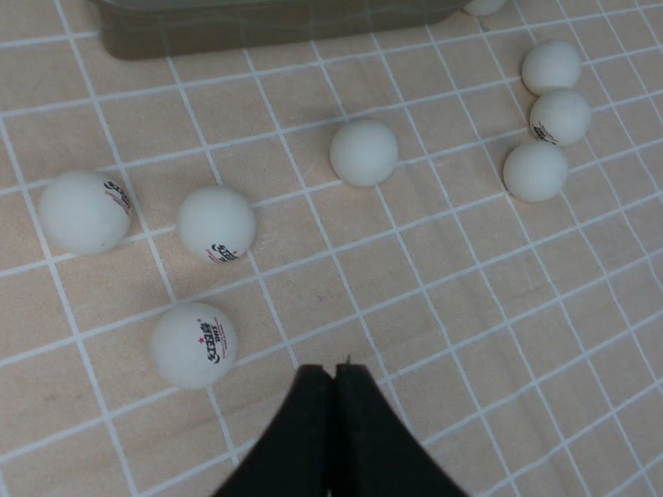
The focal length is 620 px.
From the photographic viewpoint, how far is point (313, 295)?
0.352m

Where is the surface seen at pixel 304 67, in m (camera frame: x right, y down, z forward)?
(-0.017, -0.116, 0.401)

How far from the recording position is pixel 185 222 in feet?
1.005

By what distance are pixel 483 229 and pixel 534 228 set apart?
4.5cm

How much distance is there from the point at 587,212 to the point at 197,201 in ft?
0.983

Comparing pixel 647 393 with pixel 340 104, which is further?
pixel 647 393

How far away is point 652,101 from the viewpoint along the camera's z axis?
0.541 m

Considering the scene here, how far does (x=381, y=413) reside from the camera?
0.312ft

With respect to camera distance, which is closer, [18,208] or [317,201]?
[18,208]

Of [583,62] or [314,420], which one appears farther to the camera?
[583,62]

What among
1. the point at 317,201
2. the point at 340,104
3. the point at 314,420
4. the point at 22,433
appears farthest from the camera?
the point at 340,104

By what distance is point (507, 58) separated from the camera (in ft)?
1.588

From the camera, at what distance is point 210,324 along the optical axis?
28.2 centimetres

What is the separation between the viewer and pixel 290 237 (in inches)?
14.09

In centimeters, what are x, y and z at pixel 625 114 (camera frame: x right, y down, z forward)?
(24.0, -11.0, 52.0)

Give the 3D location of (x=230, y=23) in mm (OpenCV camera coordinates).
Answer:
(-54, -120, 333)

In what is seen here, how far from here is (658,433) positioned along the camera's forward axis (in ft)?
1.397

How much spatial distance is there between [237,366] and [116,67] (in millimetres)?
179

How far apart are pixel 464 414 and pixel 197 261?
0.178 metres

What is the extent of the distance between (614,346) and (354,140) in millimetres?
235

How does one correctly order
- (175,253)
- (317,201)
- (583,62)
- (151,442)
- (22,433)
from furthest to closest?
1. (583,62)
2. (317,201)
3. (175,253)
4. (151,442)
5. (22,433)

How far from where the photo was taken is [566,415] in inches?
15.69

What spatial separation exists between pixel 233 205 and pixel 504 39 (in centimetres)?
29.3
